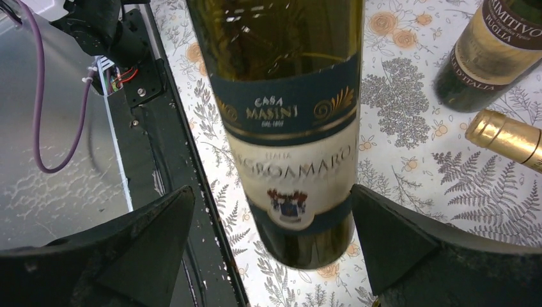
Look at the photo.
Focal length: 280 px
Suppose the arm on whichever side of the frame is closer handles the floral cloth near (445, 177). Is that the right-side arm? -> yes
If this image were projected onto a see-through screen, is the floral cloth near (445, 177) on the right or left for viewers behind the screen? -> left
